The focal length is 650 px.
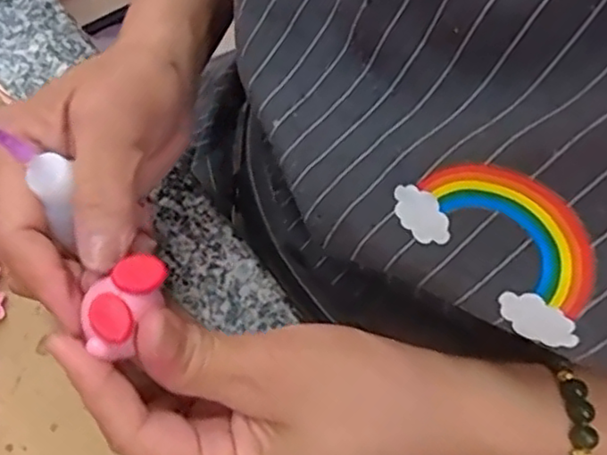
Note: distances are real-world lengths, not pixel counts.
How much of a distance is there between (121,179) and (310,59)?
87mm

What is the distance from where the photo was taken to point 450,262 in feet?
0.715

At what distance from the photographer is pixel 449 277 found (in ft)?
0.720

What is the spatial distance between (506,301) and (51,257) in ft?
0.480

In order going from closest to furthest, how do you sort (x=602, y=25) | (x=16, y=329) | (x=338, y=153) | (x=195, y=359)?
(x=602, y=25), (x=195, y=359), (x=338, y=153), (x=16, y=329)

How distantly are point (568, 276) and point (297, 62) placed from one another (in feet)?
0.397

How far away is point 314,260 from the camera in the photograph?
1.126 ft

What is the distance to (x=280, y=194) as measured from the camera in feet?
1.230

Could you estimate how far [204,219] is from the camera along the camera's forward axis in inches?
12.17

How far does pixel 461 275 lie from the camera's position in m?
0.217

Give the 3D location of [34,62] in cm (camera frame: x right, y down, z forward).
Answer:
(-15.2, -9.4, 34.6)

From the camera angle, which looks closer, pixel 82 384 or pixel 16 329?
pixel 82 384

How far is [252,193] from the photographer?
389 mm

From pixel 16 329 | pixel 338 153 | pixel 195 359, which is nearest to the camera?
pixel 195 359

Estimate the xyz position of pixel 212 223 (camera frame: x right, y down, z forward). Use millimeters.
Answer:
(-45, -2, 309)

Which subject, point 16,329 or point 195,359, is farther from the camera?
point 16,329

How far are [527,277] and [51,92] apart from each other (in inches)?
6.73

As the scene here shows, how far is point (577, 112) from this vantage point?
0.621ft

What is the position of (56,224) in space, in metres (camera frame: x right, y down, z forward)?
(-0.091, -0.001, 0.227)

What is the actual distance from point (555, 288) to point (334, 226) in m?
0.076

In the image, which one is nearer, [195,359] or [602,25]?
[602,25]

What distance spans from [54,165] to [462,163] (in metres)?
0.134

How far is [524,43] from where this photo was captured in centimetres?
19.6
